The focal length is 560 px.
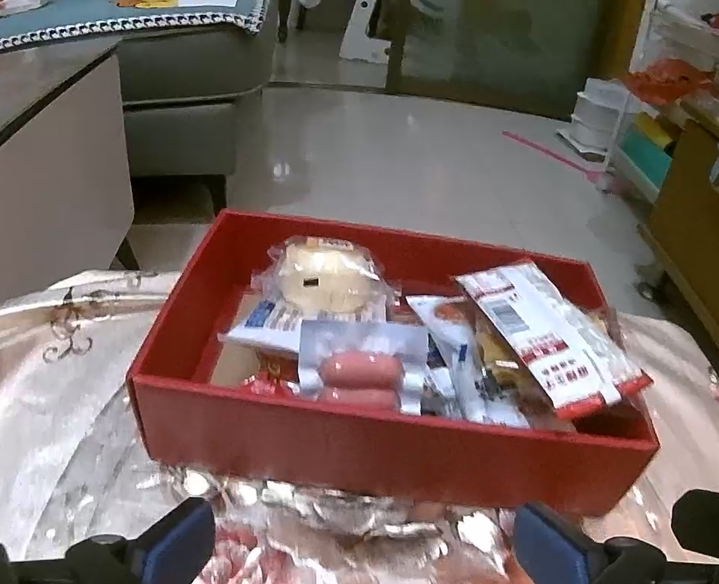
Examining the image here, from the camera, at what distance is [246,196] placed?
1143 mm

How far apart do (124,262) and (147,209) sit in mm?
242

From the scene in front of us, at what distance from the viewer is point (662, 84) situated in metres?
1.00

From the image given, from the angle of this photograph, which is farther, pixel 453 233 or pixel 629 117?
pixel 629 117

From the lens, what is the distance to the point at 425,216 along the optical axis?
1.15 m

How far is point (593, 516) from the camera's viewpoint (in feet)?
0.98

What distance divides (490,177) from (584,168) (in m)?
0.37

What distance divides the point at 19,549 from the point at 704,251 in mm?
930

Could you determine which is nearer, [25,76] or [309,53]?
[25,76]

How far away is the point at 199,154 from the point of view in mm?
902

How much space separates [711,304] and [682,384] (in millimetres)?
440

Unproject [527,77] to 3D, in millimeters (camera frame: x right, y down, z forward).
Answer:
(581, -773, 1820)

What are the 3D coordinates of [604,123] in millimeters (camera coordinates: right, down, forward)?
(733, -537, 1542)

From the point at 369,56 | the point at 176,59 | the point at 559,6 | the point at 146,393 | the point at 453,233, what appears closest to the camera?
the point at 146,393

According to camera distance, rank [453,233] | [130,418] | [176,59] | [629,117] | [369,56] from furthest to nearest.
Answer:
1. [369,56]
2. [629,117]
3. [453,233]
4. [176,59]
5. [130,418]

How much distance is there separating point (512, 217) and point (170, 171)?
71.1 cm

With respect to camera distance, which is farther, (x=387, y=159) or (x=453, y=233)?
(x=387, y=159)

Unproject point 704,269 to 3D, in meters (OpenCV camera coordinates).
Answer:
(0.544, -0.055, 0.770)

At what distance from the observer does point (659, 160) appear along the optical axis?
1101 mm

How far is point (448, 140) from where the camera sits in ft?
5.01

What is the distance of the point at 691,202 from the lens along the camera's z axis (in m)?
0.81

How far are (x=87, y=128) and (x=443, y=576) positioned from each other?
2.029 ft

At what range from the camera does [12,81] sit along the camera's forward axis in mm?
507
